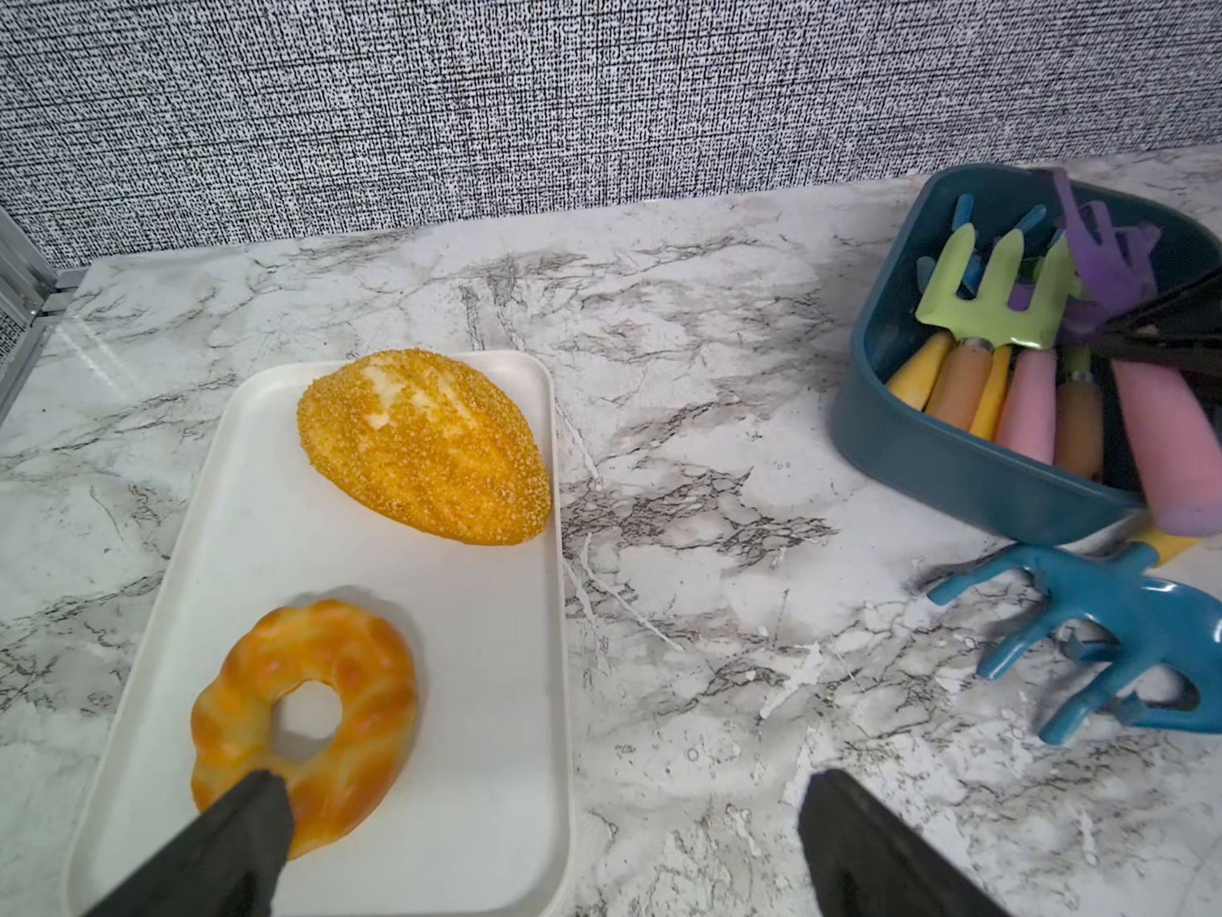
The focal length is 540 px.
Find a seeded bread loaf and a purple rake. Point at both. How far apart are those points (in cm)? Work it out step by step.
Seeded bread loaf: at (421, 447), depth: about 28.3 cm
Purple rake: at (1106, 259), depth: about 30.6 cm
Offset across the image: about 39.4 cm
Depth offset = 30.6 - 28.3 = 2.3 cm
Distance = sqrt(offset across the image^2 + depth offset^2) = sqrt(39.4^2 + 2.3^2) = 39.5 cm
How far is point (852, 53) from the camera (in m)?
0.43
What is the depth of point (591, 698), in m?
0.27
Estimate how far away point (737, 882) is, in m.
0.23
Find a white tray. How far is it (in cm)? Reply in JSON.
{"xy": [498, 664], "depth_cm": 27.3}
